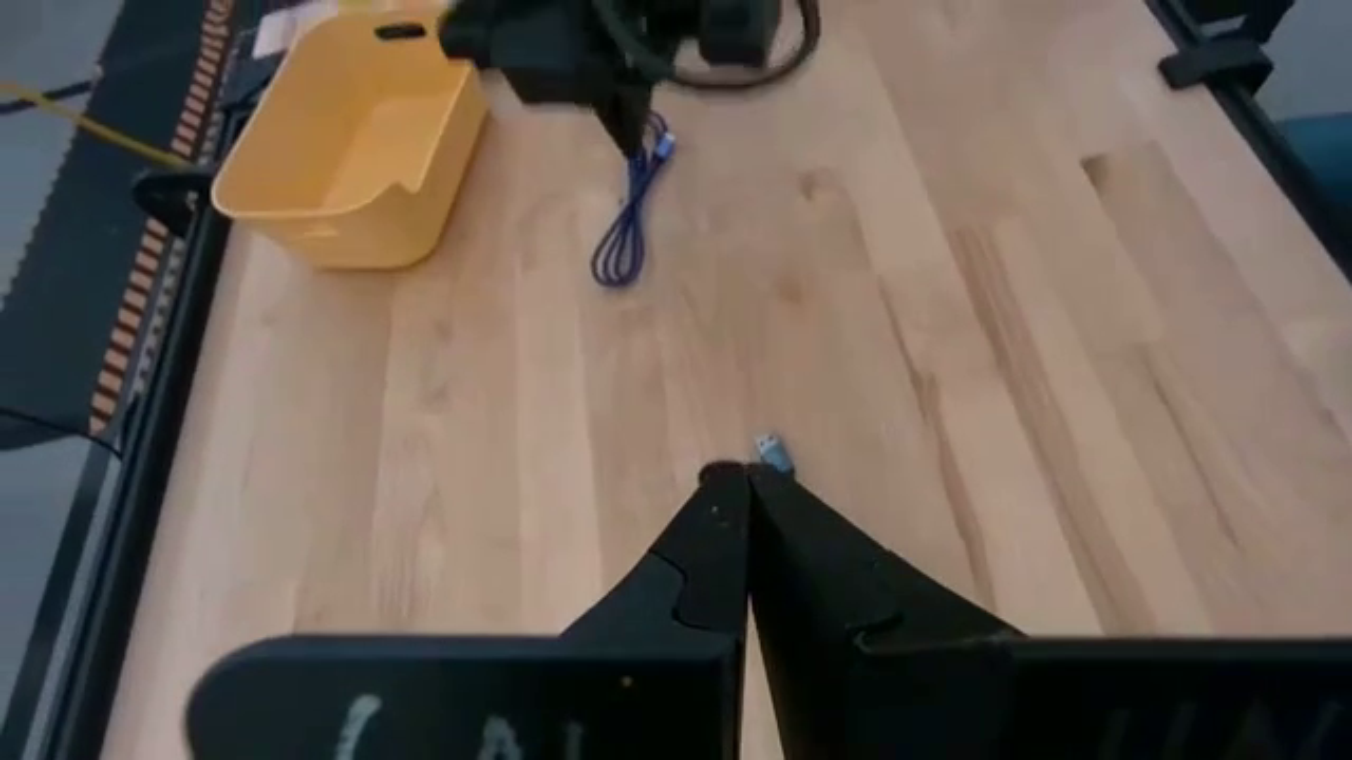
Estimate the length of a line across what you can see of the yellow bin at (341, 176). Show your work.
True size ≈ 16.0 cm
Edges: (275, 80), (459, 185)
Size in pixels = √((459 − 275)² + (185 − 80)²) = 212 px
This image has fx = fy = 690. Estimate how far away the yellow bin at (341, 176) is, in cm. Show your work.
Distance = focal length × true size / size in pixels = 690 × 16.0 / 212 = 52.1 cm
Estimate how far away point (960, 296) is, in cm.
39.4
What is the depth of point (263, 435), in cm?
45.7
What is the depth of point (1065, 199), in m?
0.408
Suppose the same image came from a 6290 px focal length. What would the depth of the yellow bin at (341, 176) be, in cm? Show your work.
Distance = focal length × true size / size in pixels = 6290 × 16.0 / 212 = 474.7 cm
